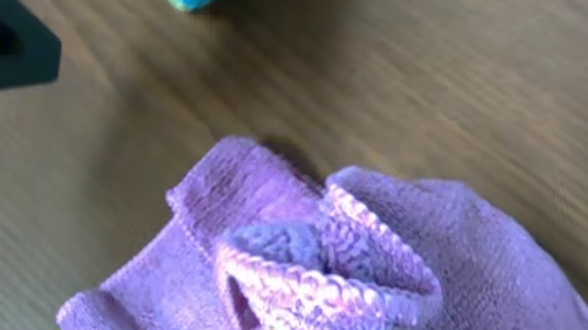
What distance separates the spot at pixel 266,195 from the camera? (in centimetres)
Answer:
The spot at pixel 266,195 is at a depth of 23.5 cm.
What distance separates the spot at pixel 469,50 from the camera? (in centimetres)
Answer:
The spot at pixel 469,50 is at a depth of 27.6 cm.
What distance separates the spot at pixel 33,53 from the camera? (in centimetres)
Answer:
The spot at pixel 33,53 is at a depth of 17.2 cm.
